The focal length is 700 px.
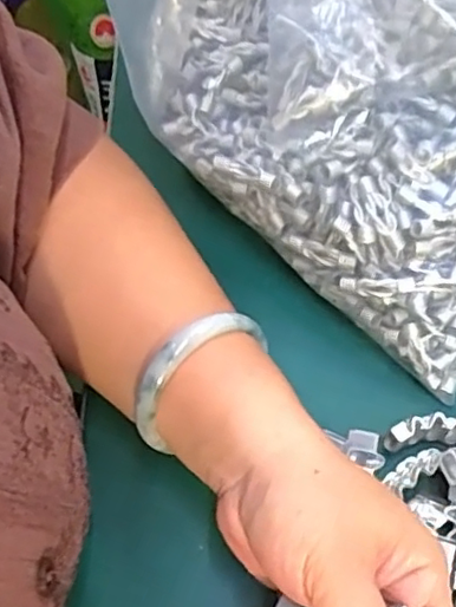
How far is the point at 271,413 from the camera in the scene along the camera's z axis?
0.261 metres

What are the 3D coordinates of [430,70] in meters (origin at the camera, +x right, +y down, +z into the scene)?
(0.092, -0.103, 0.327)

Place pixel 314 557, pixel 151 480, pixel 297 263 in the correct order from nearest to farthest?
pixel 314 557, pixel 151 480, pixel 297 263

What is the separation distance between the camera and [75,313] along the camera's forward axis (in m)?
0.303

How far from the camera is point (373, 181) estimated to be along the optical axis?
324 millimetres

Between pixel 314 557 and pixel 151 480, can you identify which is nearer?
pixel 314 557

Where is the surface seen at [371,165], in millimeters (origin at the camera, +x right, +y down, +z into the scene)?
(67, -62, 328)

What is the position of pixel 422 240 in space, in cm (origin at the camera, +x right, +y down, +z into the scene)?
(8.8, -2.7, 31.6)

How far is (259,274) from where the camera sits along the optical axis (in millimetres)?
377

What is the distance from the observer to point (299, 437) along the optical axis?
25.3cm

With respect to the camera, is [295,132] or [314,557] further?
[295,132]

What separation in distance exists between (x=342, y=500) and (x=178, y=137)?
22.3 centimetres

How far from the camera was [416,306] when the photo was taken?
0.324m

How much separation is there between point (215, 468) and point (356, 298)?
11.8 centimetres

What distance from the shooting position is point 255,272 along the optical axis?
37.8cm

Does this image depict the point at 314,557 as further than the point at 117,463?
No

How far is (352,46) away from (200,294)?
5.40 inches

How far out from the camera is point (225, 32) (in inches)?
15.81

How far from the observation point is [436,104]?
1.097ft

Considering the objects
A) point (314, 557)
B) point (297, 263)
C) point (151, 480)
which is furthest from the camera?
point (297, 263)

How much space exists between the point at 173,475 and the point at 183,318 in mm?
76

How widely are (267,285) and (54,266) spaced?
0.117m

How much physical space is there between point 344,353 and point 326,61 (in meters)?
0.137
